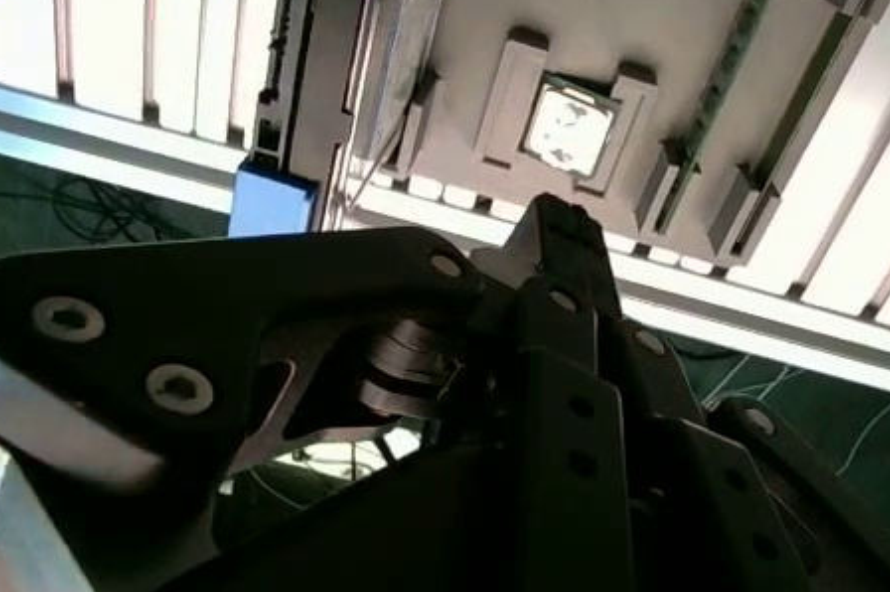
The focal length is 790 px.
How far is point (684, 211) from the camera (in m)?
0.356
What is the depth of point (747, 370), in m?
1.465
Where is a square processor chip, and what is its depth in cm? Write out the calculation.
Location: (571, 122)
Opposite edges: (554, 168), (583, 87)
Span in the image = √((583 − 554)² + (168 − 87)²) = 86 px
Real span ≈ 3.6 cm
Distance = focal length × real span / span in the image = 790 × 3.6 / 86 = 33.1 cm
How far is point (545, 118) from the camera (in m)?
0.334
